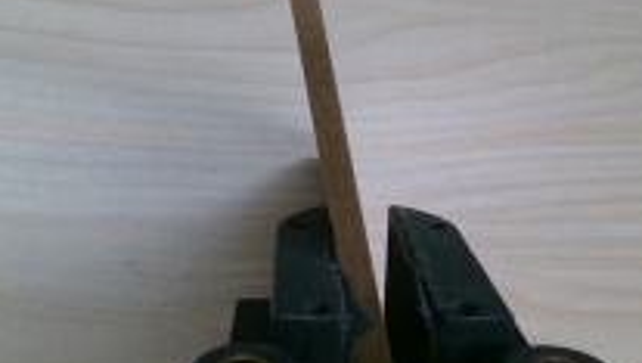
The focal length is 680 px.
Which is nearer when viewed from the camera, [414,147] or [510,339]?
[510,339]

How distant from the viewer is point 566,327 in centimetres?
24.0

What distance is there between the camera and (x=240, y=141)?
8.94 inches

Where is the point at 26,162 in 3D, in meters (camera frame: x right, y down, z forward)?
(-0.089, -0.005, 0.201)

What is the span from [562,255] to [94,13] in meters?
0.188

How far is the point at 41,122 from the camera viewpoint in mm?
208

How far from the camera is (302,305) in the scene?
0.083 m

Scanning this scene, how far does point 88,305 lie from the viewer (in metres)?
0.190

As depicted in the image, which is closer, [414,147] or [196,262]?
[196,262]

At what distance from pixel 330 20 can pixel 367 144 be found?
2.07 inches

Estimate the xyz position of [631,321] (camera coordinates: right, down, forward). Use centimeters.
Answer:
(11.6, 5.2, 25.0)

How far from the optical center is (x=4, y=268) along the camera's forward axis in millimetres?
186

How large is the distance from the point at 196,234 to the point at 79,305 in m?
0.041

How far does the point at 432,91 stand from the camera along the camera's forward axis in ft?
0.865

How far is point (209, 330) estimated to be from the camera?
19.8 centimetres

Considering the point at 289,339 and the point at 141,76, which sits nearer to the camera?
the point at 289,339

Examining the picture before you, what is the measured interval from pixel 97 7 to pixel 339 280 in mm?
176

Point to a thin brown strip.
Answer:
[330, 153]
